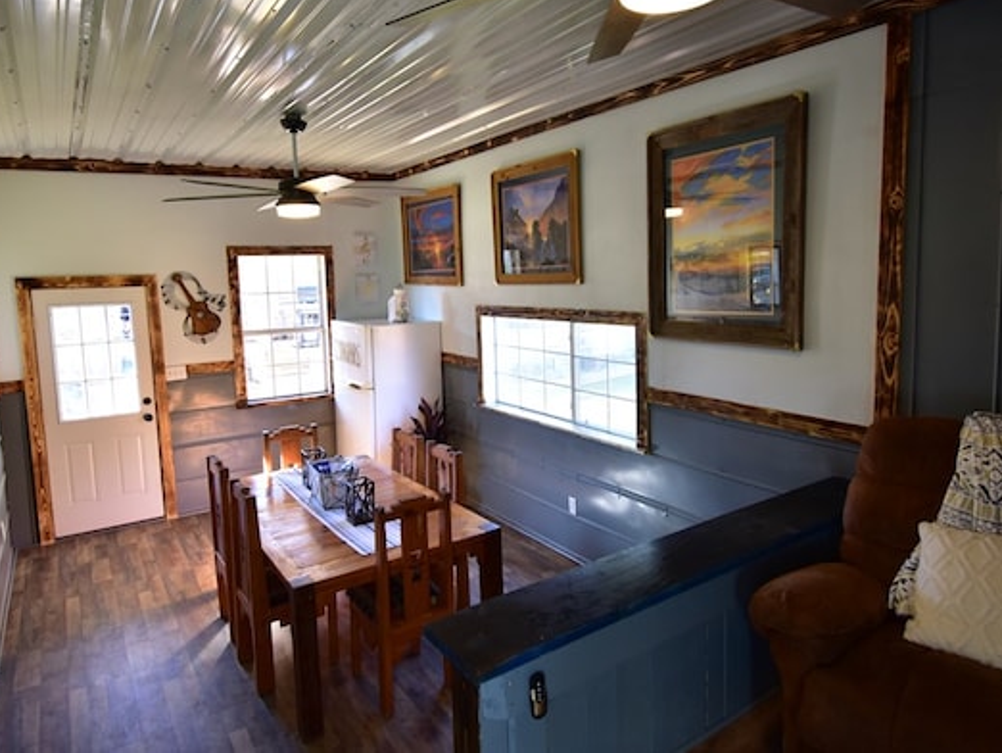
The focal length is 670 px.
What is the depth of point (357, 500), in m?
3.068
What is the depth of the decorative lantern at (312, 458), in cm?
361.1
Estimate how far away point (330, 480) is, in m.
3.280
